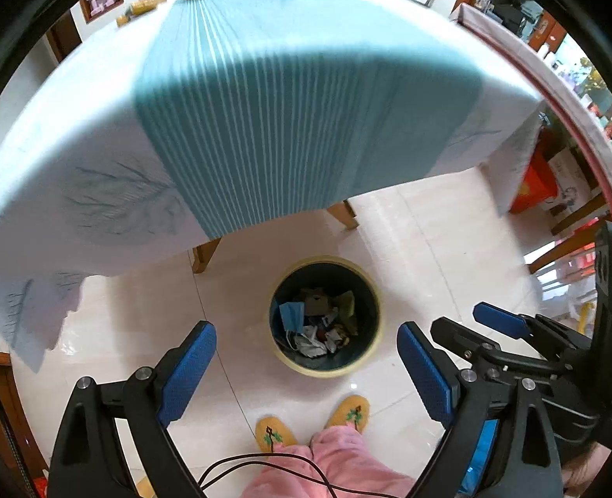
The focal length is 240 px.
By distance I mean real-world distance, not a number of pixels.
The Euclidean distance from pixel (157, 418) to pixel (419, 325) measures 77.1 cm.
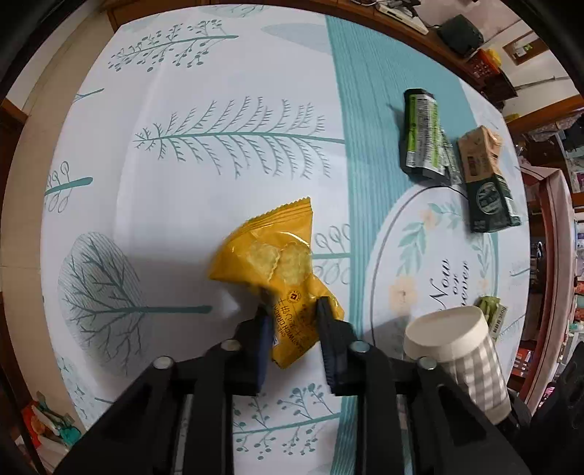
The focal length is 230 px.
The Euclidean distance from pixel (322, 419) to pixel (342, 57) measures 27.3 cm.
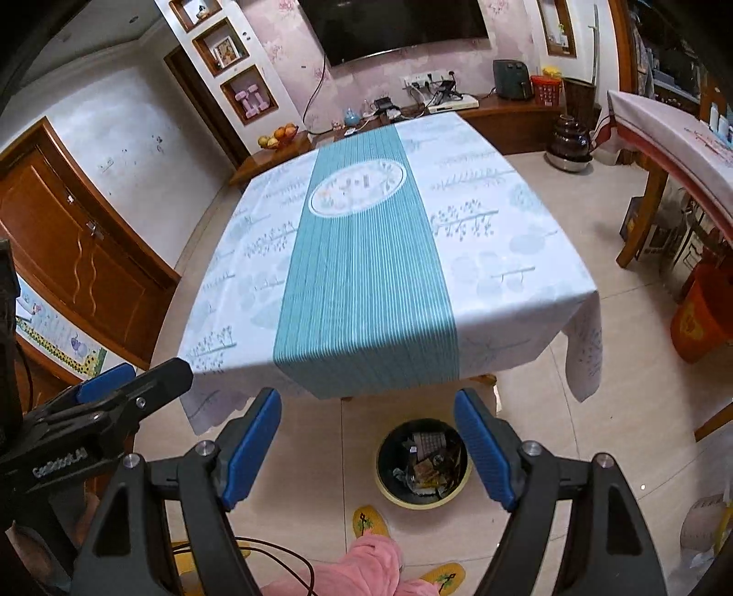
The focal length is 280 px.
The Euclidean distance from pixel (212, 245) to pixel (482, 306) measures 240.9 cm.
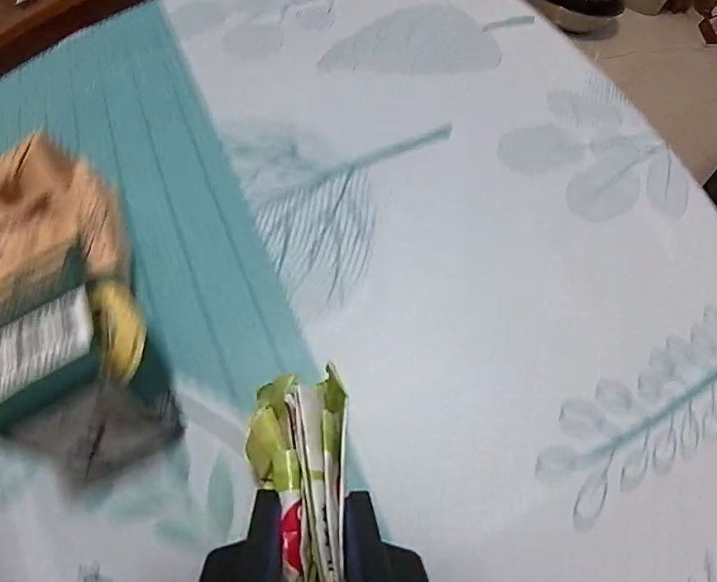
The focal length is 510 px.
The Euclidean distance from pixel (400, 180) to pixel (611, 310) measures 8.8 cm.
